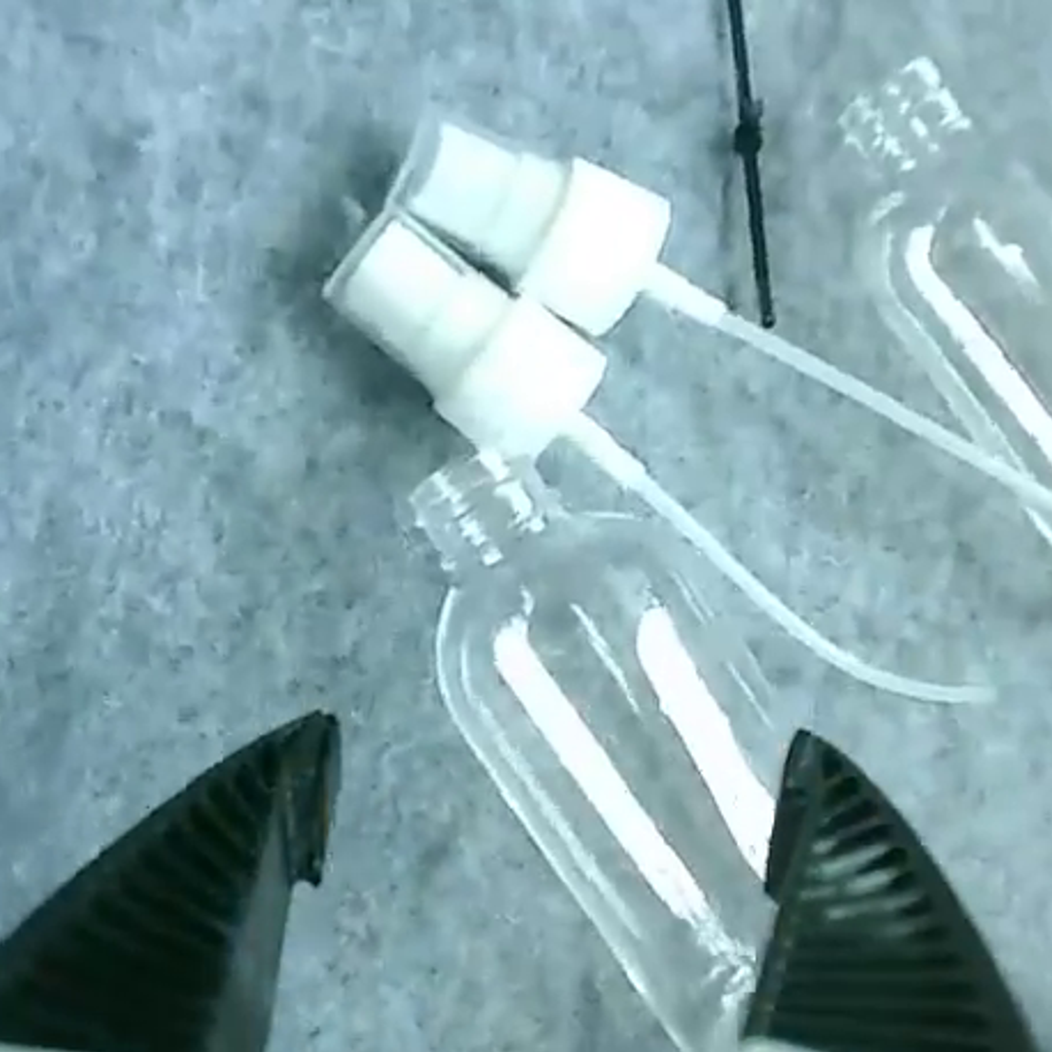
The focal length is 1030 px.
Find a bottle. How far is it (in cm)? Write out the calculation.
Position in the image: (607, 706)
Edge pixels: (517, 812), (747, 653)
Apparent size = √((747 − 517)² + (812 − 653)²) = 280 px
True size ≈ 5.0 cm
Depth = focal length × true size ÷ apparent size = 1030 × 5.0 ÷ 280 = 18.4 cm
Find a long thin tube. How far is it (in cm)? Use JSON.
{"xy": [602, 449], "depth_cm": 16.4}
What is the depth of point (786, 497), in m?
0.19
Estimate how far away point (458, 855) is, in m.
0.17
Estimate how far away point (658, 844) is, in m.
0.18
